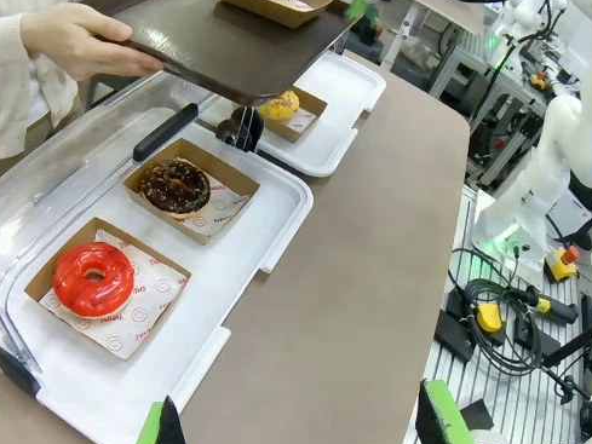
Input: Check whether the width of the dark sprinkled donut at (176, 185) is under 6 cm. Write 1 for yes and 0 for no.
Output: 0
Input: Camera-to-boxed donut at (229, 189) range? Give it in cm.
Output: approximately 61.4 cm
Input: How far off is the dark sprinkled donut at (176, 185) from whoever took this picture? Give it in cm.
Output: approximately 56.1 cm
